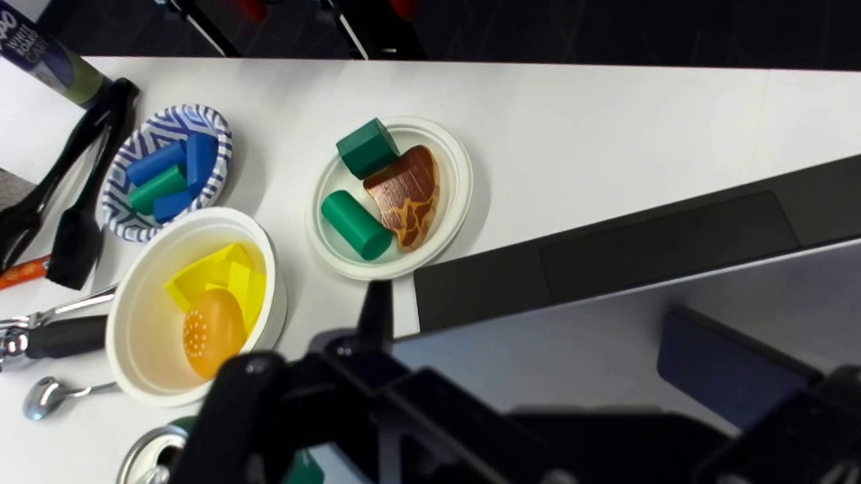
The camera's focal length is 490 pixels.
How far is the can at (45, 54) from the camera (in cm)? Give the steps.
Physical size ≈ 4.9 cm
Edge pixels: (31, 74), (56, 40)
Apparent size = √((56 − 31)² + (74 − 40)²) = 42 px
Distance from the camera = focal length × physical size ÷ apparent size = 490 × 4.9 ÷ 42 = 57.2 cm
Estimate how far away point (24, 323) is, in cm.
50.0
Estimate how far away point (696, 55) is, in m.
1.15
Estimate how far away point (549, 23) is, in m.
1.32
